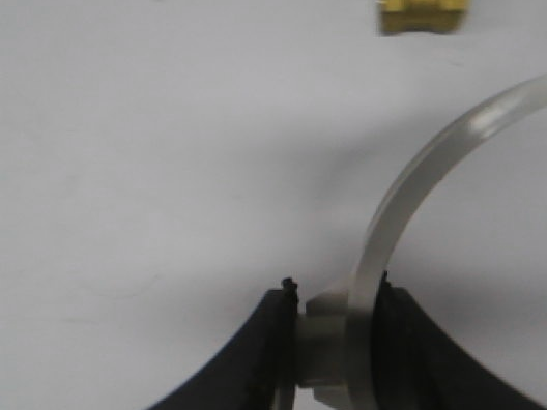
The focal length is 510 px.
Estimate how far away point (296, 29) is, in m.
0.231
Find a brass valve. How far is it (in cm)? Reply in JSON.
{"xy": [412, 6], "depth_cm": 20.8}
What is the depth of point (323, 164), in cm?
23.3
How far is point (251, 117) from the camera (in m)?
0.232
